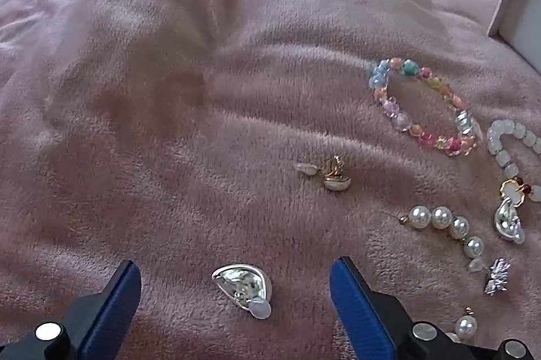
Q1. If the small gold earring at pixel (332, 173) is nudged a bit to the left in the camera view, does the horizontal gap between it and the silver shell earring at pixel (244, 287) shrink?
A1. yes

Q2. Suppose the small gold earring at pixel (332, 173) is to be moved into the crystal stud at pixel (497, 277)'s column of the photo. Is the needed shift toward the right?
A2. yes

Q3. Would swinging the camera right bring the silver charm at pixel (506, 222) closer to the middle of the image?
A3. yes

Q4. After a horizontal flip of the picture, would the silver shell earring at pixel (244, 287) sit further to the left or right than the crystal stud at pixel (497, 277)?
A4. right

